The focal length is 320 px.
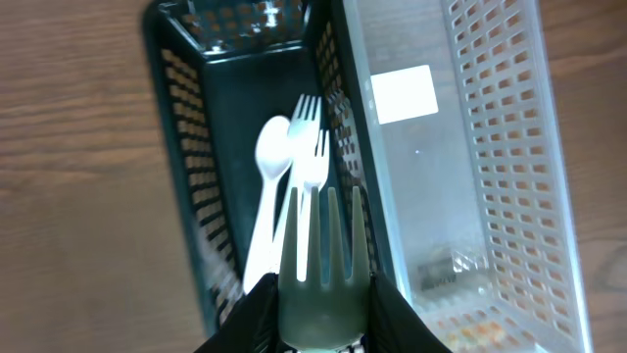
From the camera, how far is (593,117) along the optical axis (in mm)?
315

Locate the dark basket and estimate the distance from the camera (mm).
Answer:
(181, 127), 213 mm

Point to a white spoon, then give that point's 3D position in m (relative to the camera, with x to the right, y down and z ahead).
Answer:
[269,156], at (-0.040, -0.018, 0.278)

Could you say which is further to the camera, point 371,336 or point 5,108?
point 5,108

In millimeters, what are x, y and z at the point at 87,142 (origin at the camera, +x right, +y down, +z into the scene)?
(-200, -30, 276)

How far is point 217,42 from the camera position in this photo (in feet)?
0.822

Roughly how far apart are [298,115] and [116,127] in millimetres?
161

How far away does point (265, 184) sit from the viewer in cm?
27.9

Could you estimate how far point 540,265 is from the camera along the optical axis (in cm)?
24.8

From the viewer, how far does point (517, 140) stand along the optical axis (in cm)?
24.2

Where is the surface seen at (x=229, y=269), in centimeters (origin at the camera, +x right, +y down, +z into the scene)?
(-7.0, 7.5, 25.8)

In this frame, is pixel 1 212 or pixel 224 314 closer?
pixel 224 314

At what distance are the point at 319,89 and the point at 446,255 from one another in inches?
7.75

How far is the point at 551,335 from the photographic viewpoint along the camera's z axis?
250 mm

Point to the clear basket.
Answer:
(509, 147)

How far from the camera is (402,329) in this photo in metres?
0.060

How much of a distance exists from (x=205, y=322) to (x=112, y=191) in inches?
6.09

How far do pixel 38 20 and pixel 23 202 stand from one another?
0.516 feet

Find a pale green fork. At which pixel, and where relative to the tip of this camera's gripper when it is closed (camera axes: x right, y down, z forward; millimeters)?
(323, 309), offset (3, 0, -14)

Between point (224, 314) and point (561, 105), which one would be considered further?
point (561, 105)

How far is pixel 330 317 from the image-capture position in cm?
8.1
